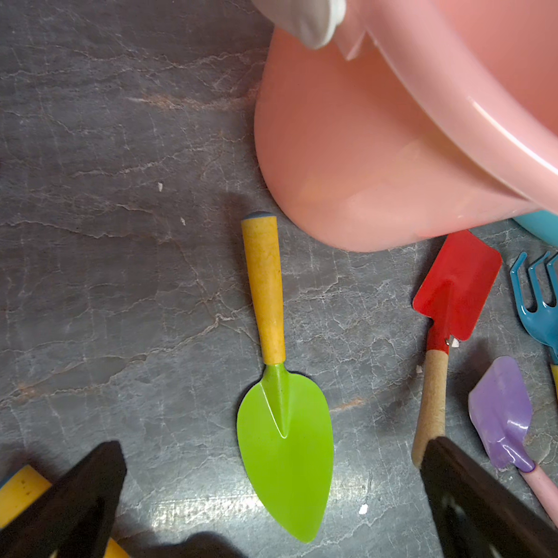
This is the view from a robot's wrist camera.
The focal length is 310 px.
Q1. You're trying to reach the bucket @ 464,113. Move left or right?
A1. right

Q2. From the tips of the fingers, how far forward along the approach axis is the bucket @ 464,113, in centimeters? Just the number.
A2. 2.7

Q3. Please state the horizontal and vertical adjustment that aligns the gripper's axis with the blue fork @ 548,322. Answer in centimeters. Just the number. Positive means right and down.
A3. (29.2, 10.2)

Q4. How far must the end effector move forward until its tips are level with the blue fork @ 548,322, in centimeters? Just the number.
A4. 21.3

